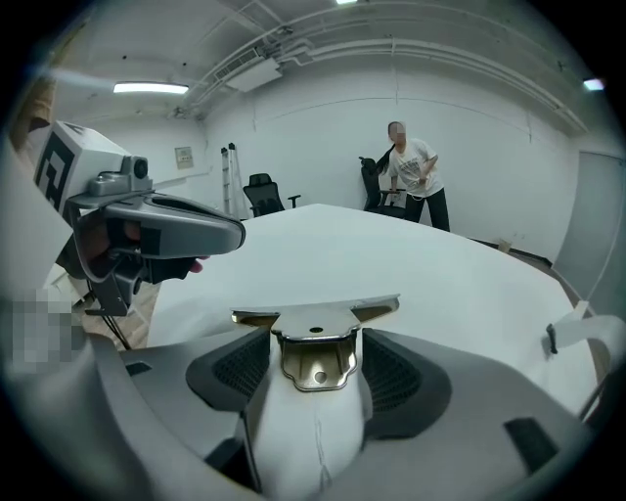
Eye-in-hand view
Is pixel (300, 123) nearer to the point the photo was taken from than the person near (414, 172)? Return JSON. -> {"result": false}
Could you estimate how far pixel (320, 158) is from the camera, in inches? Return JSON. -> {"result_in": 85.8}
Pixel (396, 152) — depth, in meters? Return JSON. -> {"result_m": 1.375}
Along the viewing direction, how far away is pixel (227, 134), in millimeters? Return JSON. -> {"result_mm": 2460}
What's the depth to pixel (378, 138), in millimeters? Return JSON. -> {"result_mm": 1761}
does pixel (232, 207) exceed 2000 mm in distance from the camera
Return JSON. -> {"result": true}
